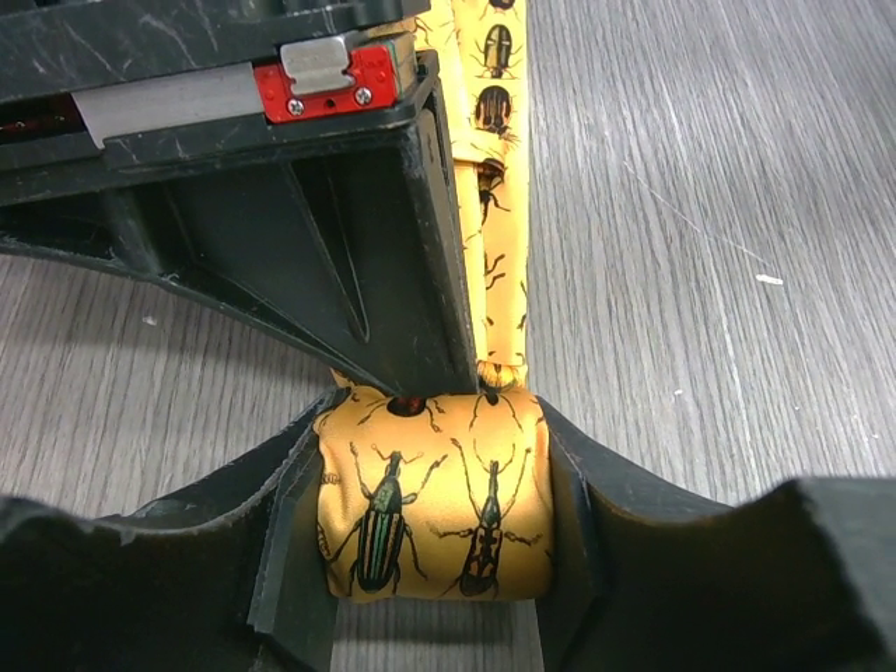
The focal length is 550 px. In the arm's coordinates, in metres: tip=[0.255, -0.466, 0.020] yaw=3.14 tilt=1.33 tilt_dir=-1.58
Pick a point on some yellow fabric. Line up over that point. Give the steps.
Yellow fabric: at (450, 440)
Where the gripper would land: (437, 406)
Error right in the picture ≈ 0.002 m
Error up in the picture ≈ -0.020 m
Picture right, in the arm's axes = (cos(yaw), sin(yaw)) = (cos(3.14), sin(3.14)) = (-1.000, 0.002)
Picture up, in the arm's axes = (-sin(yaw), cos(yaw)) = (-0.002, -1.000)
Move = error right × picture right + error up × picture up = 0.002 × (-1.000, 0.002) + (-0.020) × (-0.002, -1.000) = (-0.002, 0.020) m
New position = tip + move = (0.255, -0.466) + (-0.002, 0.020) = (0.253, -0.446) m
Length of the move = √((-0.002)² + 0.020²) = 0.02010 m
Lined up before the move (within 0.02 m)? 0.02010 ≥ 0.02, so no
